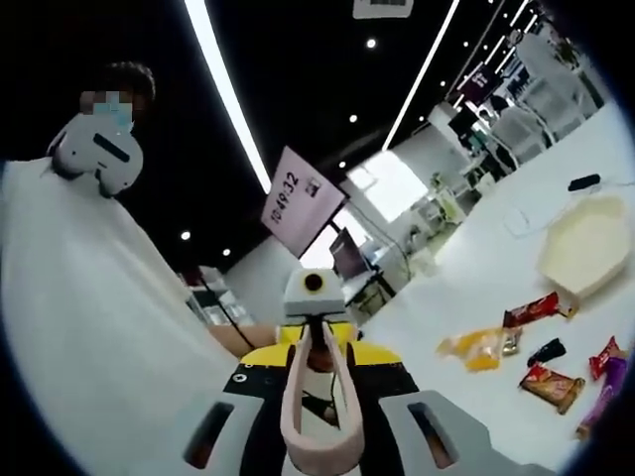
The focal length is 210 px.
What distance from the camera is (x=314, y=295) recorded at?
259mm

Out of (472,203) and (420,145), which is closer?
(472,203)

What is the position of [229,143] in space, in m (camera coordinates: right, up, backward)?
(-1.209, 1.364, -2.356)

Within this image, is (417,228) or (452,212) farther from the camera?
(417,228)

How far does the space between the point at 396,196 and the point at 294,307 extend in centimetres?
514.1

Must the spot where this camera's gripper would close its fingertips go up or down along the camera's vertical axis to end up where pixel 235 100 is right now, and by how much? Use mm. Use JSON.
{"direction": "up", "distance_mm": 1348}

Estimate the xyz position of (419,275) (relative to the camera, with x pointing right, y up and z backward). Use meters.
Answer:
(0.382, -0.113, -0.753)

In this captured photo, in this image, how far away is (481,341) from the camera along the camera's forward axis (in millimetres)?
214

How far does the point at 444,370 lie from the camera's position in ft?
0.801

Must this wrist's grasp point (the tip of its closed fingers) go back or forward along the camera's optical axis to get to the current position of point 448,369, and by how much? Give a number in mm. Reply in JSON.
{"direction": "forward", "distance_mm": 112}

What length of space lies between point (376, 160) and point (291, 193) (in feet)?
15.960

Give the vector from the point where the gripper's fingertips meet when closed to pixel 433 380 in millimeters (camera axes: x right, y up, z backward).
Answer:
(163, -154, -117)

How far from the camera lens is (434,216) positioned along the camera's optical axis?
401.8 cm

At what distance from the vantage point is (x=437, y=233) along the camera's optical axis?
4072 mm

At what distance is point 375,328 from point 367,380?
62.0 cm

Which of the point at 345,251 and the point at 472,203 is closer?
the point at 345,251

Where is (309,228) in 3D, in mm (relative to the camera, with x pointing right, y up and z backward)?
(-59, 87, -1030)

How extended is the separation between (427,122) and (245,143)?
17.696 feet

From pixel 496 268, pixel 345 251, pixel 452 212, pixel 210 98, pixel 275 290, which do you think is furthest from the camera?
pixel 275 290

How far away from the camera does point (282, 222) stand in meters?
1.138

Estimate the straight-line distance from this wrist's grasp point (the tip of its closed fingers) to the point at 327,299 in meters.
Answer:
0.130

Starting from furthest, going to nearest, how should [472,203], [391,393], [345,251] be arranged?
1. [472,203]
2. [345,251]
3. [391,393]

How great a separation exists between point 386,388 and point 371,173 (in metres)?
5.491

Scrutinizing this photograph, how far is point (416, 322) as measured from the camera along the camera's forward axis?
0.461 m

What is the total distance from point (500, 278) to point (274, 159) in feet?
11.529

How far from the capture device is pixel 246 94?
188.6cm

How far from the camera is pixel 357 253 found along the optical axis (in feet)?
3.072
